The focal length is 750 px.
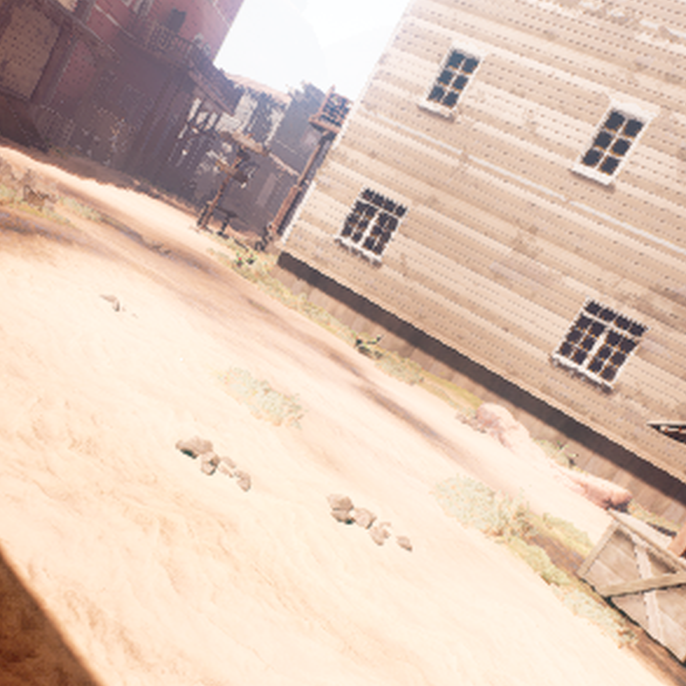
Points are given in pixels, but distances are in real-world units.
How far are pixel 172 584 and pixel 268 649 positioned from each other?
1.91 feet

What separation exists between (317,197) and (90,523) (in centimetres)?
1670

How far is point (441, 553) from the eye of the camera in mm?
6489

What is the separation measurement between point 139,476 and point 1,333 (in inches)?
75.4

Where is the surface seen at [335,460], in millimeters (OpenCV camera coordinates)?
(-113, 1140, 7368)

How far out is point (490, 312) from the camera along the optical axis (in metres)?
18.2

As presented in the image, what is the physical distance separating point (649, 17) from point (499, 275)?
628 cm

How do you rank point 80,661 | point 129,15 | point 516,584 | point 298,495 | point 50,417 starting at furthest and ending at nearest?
point 129,15, point 516,584, point 298,495, point 50,417, point 80,661

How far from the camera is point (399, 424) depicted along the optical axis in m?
11.3

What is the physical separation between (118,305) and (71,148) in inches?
782

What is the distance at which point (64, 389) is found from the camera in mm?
5303

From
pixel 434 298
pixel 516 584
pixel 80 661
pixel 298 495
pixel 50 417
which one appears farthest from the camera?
pixel 434 298

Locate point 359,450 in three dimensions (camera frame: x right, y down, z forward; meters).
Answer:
(0.13, 1.17, 8.26)

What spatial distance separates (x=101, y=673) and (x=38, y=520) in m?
1.03

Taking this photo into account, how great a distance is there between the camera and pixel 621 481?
17.2 m

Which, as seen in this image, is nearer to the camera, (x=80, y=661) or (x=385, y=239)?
(x=80, y=661)

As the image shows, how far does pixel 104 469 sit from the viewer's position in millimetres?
4520

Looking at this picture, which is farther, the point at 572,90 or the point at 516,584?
the point at 572,90

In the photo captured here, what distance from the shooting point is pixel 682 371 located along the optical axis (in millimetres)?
16827

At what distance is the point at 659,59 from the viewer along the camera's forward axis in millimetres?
17334

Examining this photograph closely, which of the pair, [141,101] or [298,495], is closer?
[298,495]

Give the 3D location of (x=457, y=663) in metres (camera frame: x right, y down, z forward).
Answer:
(0.65, 1.93, 4.66)

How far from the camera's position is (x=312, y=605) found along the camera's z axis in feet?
14.3
